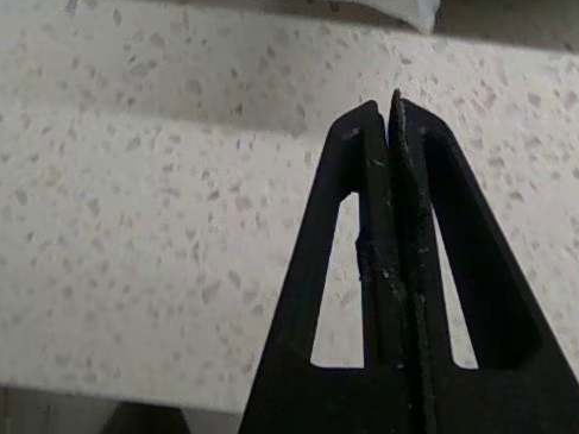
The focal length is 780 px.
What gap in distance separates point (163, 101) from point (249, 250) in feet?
0.166

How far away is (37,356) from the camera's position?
0.252 m

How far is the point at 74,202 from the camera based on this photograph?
0.231 m

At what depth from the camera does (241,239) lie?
233 millimetres

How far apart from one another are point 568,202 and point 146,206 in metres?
0.123

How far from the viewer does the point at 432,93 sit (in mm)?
213

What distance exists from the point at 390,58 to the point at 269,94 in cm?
3.5

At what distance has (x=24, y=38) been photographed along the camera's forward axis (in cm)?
21.3

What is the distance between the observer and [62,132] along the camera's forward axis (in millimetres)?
223

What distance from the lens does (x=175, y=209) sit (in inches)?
9.06

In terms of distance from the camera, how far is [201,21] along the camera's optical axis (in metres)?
0.209

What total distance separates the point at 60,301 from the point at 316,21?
0.117m

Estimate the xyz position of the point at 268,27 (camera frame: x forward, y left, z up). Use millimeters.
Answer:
(208, 6, 51)

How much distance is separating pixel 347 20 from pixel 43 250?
0.373ft

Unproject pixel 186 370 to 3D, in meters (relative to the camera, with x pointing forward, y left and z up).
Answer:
(0.251, 0.032, -0.048)

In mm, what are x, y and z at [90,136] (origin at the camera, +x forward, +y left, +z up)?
(223, 56, 23)

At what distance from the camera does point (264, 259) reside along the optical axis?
235 mm
